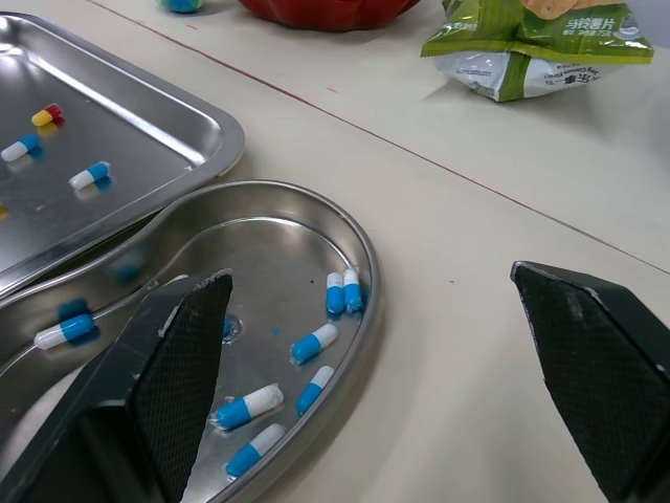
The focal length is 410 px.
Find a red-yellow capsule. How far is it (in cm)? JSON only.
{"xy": [52, 112], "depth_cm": 27.2}
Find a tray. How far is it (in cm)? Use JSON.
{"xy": [165, 141], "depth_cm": 26.4}
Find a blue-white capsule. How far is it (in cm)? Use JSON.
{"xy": [249, 455], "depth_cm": 13.1}
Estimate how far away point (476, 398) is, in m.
0.152
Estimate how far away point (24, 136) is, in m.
0.259
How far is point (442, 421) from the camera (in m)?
0.146
